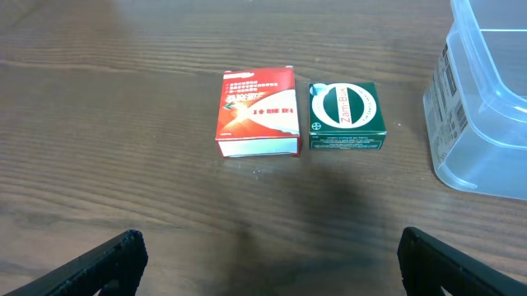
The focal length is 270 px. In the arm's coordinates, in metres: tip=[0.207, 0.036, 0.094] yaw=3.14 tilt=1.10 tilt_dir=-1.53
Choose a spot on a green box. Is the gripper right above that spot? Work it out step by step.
Green box: pixel (347, 122)
Where the gripper would land: (276, 291)
Offset right in the picture ~ 0.063 m
Offset up in the picture ~ 0.123 m
Picture right, in the arm's axes = (cos(yaw), sin(yaw)) = (cos(3.14), sin(3.14)) = (-1.000, 0.002)
Picture up, in the arm's axes = (-sin(yaw), cos(yaw)) = (-0.002, -1.000)
Move = offset right * picture right + offset up * picture up = 0.063 * (-1.000, 0.002) + 0.123 * (-0.002, -1.000) = (-0.063, -0.123) m
Target = tip + move = (0.207, 0.036) + (-0.063, -0.123) = (0.144, -0.087) m
Distance to move = sqrt((-0.063)**2 + (-0.123)**2) = 0.138 m
Lined up (within 0.02 m)? 0.138 >= 0.02, so no
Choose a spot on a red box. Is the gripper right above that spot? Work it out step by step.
Red box: pixel (258, 131)
Where the gripper would land: (276, 291)
Offset right in the picture ~ -0.012 m
Offset up in the picture ~ 0.117 m
Picture right, in the arm's axes = (cos(yaw), sin(yaw)) = (cos(3.14), sin(3.14)) = (-1.000, 0.002)
Picture up, in the arm's axes = (-sin(yaw), cos(yaw)) = (-0.002, -1.000)
Move = offset right * picture right + offset up * picture up = -0.012 * (-1.000, 0.002) + 0.117 * (-0.002, -1.000) = (0.012, -0.117) m
Target = tip + move = (0.207, 0.036) + (0.012, -0.117) = (0.219, -0.081) m
Distance to move = sqrt(0.012**2 + (-0.117)**2) = 0.118 m
Lined up (within 0.02 m)? 0.118 >= 0.02, so no
